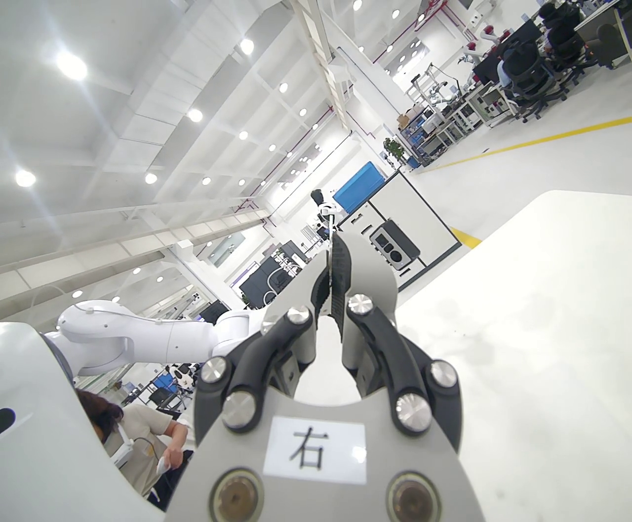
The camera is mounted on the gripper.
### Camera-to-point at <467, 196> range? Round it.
2.9 metres

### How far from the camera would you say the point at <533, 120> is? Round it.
3.1 metres

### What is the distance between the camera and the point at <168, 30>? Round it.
2.6 metres

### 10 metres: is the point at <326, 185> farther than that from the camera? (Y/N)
N

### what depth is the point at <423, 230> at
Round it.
2.4 metres

